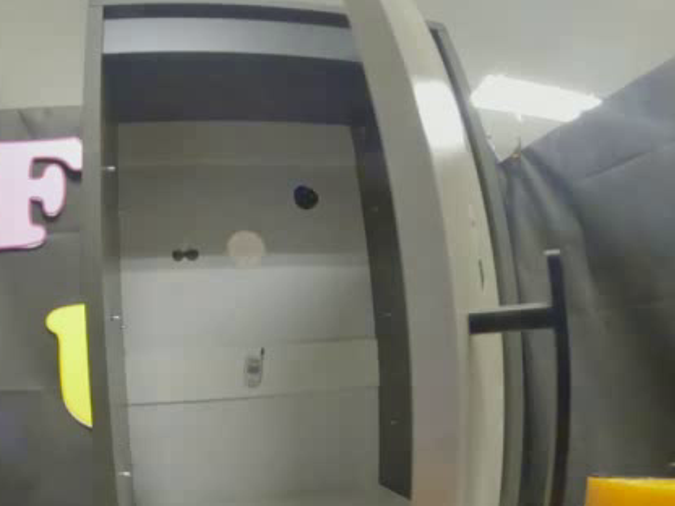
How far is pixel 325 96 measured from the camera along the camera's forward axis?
27.11 inches

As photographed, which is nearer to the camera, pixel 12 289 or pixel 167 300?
pixel 167 300

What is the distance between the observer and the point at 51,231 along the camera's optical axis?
1.062 meters

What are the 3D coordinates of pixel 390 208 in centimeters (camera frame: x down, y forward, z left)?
(-7.4, 76.1, -7.9)

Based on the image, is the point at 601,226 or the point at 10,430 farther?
the point at 601,226

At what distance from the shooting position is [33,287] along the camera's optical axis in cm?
98.4

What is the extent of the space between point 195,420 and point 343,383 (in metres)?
0.231

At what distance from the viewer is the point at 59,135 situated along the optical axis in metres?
1.147

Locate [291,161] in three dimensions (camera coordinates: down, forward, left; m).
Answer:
(-0.163, 0.805, 0.067)

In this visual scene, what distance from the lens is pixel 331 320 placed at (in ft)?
2.537

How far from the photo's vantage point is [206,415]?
671 mm

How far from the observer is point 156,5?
48.1 cm

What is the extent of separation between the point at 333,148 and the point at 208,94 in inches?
10.10

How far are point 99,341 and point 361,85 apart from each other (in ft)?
1.583

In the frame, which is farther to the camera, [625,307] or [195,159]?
[625,307]

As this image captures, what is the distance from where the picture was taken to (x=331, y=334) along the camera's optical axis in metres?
0.769

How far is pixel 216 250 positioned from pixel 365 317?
0.836 feet

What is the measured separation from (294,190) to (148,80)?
30.9 cm

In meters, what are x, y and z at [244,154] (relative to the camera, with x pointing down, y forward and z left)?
(-0.172, 0.777, 0.135)

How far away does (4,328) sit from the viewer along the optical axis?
925 millimetres

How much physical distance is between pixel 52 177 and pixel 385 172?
32.54 inches
